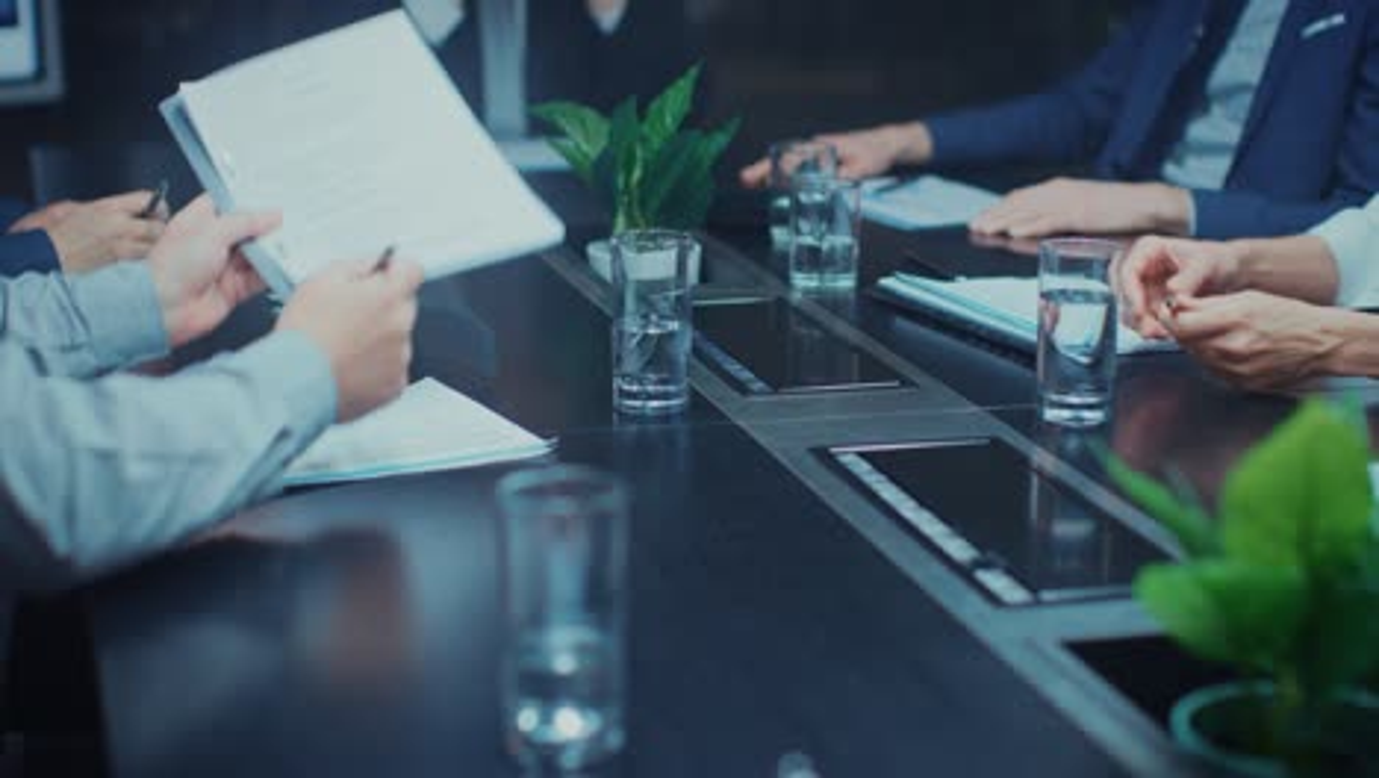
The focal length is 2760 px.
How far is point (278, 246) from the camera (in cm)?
184.1
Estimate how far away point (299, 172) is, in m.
1.871
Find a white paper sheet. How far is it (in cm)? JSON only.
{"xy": [416, 440], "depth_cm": 185.7}
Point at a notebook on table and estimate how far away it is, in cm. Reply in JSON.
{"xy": [991, 307], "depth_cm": 219.3}
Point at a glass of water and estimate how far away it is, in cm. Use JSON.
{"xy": [564, 614], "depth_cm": 142.9}
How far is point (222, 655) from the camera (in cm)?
151.6
